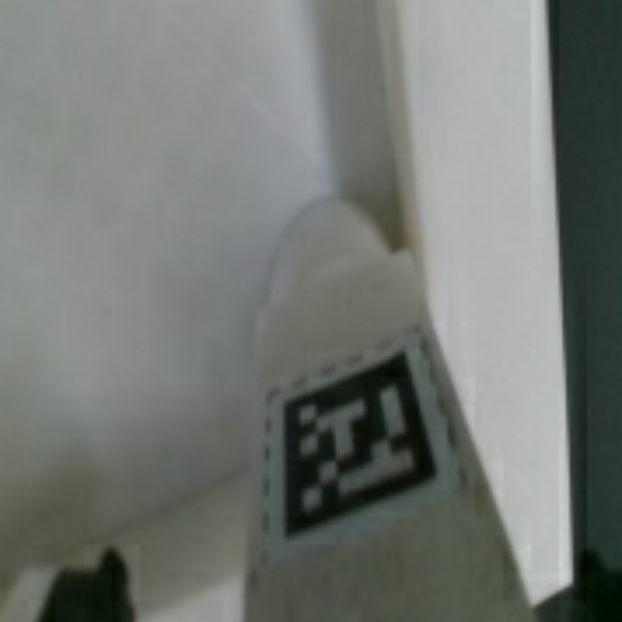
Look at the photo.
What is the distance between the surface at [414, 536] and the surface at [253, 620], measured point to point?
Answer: 2.0 centimeters.
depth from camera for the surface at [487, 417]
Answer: 12.1 centimeters.
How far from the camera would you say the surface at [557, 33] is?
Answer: 13.3 centimeters.
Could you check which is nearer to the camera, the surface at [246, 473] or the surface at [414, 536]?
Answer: The surface at [414, 536].
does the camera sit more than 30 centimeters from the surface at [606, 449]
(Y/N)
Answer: N.
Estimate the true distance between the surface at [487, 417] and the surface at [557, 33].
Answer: 5.6 centimeters.
